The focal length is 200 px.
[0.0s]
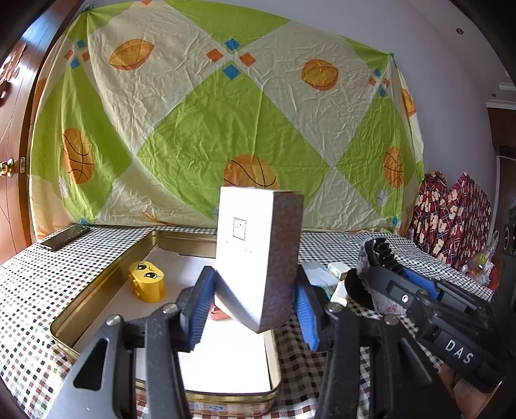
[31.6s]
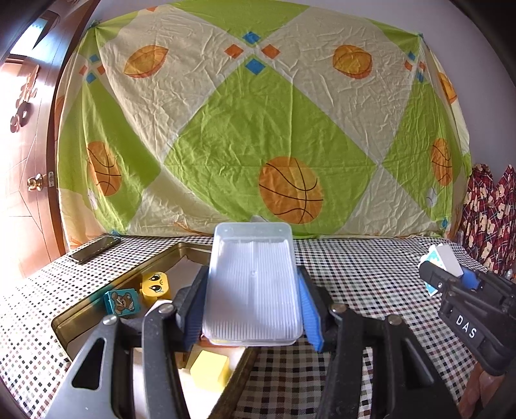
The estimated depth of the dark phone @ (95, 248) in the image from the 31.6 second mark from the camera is 38.6 cm.
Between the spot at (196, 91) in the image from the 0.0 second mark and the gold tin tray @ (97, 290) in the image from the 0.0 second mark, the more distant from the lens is the spot at (196, 91) in the image from the 0.0 second mark.
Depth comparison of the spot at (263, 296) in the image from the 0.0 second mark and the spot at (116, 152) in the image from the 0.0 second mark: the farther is the spot at (116, 152) in the image from the 0.0 second mark.
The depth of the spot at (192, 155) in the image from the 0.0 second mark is 45.1 cm.
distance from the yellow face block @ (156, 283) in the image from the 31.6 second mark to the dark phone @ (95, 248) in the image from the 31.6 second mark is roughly 30.8 cm
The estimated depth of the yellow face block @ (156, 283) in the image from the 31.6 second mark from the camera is 23.9 cm.
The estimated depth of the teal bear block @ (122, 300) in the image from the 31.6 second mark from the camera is 18.4 cm.
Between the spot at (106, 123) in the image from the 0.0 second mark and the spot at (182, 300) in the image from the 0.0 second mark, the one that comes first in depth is the spot at (182, 300) in the image from the 0.0 second mark.
